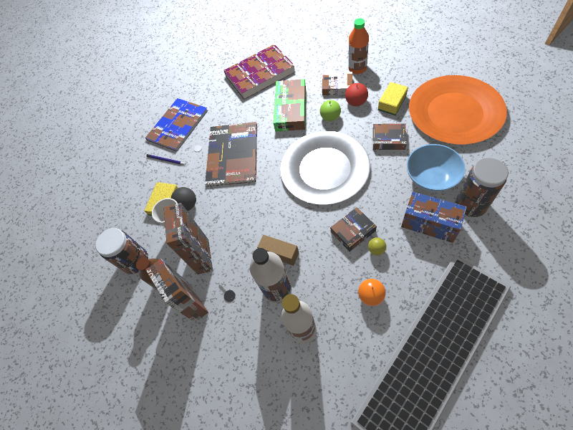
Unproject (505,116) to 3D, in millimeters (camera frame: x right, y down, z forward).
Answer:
(598, -269, 1038)

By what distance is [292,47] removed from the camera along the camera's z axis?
131.6cm

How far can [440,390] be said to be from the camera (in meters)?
0.752

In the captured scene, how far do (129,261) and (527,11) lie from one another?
1.447m

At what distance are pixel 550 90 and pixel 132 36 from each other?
1440 millimetres

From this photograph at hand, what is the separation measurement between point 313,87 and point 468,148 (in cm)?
50.2

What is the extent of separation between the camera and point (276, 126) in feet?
3.697

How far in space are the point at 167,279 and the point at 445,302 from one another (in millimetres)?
594

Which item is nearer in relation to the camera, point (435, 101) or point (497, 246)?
point (497, 246)

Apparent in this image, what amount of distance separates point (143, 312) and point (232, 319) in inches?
8.92

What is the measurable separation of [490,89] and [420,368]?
80.6 cm

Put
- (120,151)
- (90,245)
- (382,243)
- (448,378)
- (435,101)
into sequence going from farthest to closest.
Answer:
1. (120,151)
2. (435,101)
3. (90,245)
4. (382,243)
5. (448,378)

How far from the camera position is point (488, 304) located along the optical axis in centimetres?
81.6

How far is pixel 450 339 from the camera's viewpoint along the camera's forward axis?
796 millimetres

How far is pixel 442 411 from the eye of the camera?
2.423ft

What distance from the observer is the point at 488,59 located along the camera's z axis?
1.171m

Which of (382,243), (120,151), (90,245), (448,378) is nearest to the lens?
(448,378)

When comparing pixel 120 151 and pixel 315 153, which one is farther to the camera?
pixel 120 151

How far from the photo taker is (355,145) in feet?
3.504

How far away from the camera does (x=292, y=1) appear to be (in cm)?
143.9

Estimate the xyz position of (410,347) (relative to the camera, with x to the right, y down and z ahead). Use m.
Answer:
(0.259, 0.279, 0.797)

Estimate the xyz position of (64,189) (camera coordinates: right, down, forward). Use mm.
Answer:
(-674, -77, 1151)
